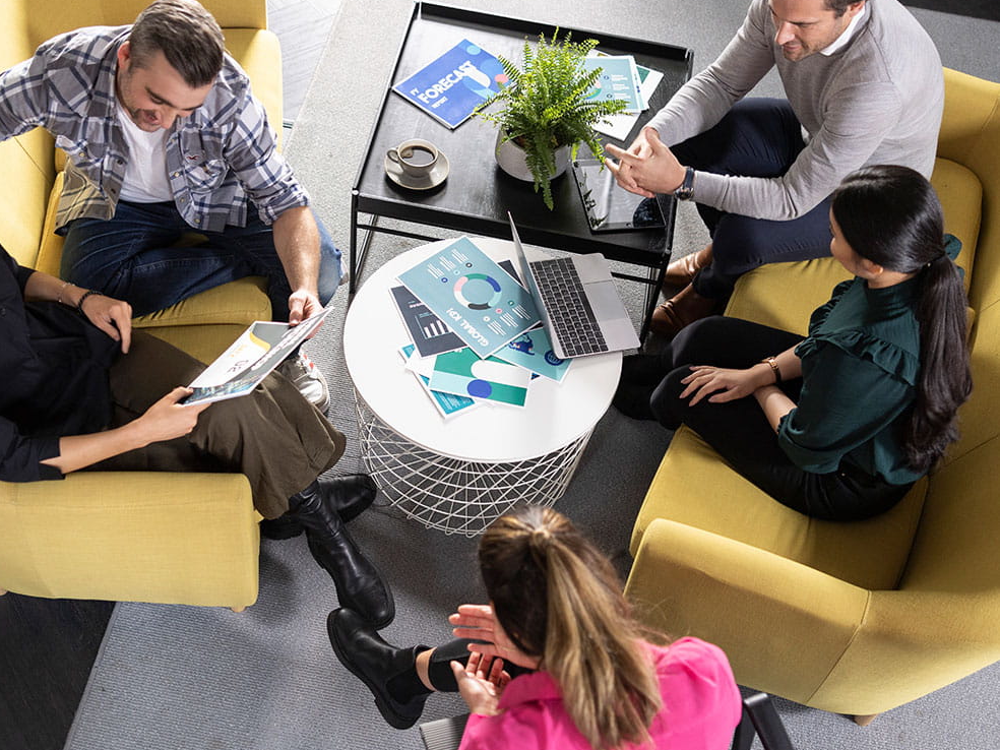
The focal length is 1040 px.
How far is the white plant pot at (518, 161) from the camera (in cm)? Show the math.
Endpoints: (494, 147), (570, 165)
True size ≈ 20.5 cm
Apparent size = sqrt((570 - 494)^2 + (165 - 147)^2) = 78 px
Depth = focal length * true size / apparent size = 1040 * 20.5 / 78 = 273.3 cm
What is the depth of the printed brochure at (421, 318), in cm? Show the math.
Endpoints: (391, 288), (451, 350)
True size ≈ 20.8 cm
Apparent size = sqrt((451 - 391)^2 + (350 - 288)^2) = 86 px
Depth = focal length * true size / apparent size = 1040 * 20.8 / 86 = 251.5 cm
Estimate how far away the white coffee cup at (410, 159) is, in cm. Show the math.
Endpoints: (386, 155), (440, 155)
True size ≈ 14.2 cm
Apparent size = 440 - 386 = 54 px
Depth = focal length * true size / apparent size = 1040 * 14.2 / 54 = 273.5 cm
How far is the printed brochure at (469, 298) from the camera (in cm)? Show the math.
Endpoints: (431, 255), (517, 337)
True size ≈ 29.2 cm
Apparent size = sqrt((517 - 431)^2 + (337 - 255)^2) = 119 px
Depth = focal length * true size / apparent size = 1040 * 29.2 / 119 = 255.2 cm
